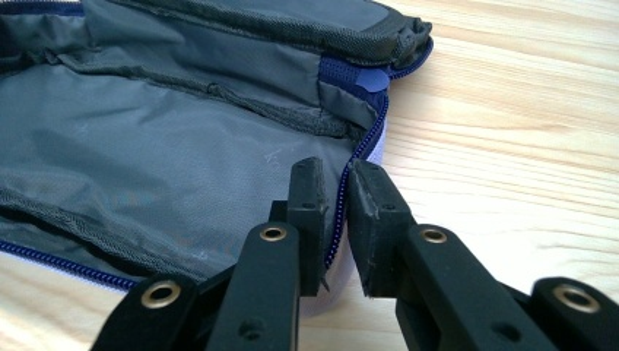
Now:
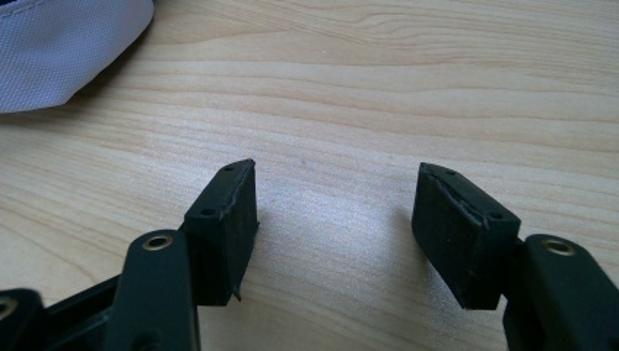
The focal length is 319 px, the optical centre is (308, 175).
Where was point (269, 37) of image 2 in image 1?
hidden
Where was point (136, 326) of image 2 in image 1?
on the gripper
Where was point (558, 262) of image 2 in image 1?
on the gripper
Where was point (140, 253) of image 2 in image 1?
on the gripper
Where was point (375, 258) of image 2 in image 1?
out of view
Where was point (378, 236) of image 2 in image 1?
out of view
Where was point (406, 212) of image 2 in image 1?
out of view
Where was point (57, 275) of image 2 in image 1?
out of view
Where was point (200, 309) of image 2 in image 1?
on the gripper
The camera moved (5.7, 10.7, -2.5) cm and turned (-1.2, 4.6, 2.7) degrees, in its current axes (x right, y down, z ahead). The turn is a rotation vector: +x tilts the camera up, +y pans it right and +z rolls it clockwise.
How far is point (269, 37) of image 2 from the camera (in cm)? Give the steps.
In image 1: hidden, so can't triangulate
Depth: about 15.5 cm
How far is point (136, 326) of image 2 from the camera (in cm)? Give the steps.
In image 1: it moves with the camera, so can't triangulate
Depth: about 4.6 cm
